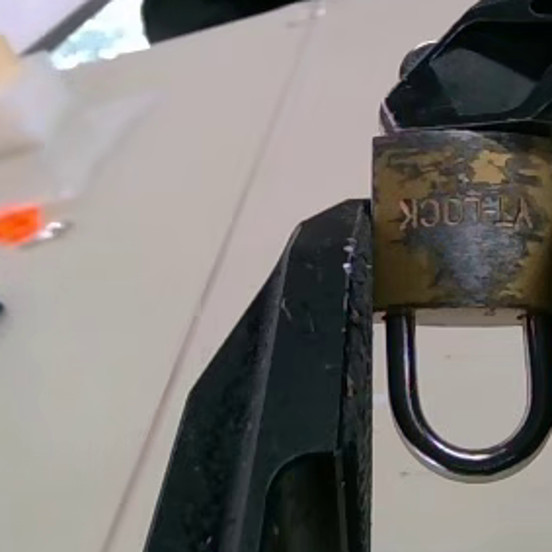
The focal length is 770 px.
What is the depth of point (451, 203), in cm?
9.3
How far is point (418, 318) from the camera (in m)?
0.098
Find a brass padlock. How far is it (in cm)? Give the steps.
Pixel: (463, 199)
Opposite edges: (465, 131), (465, 478)
Apparent span = 478 - 131 = 347 px
True span: about 4.4 cm
Distance = focal length * true span / apparent span = 770 * 4.4 / 347 = 9.8 cm
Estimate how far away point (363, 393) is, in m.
0.068
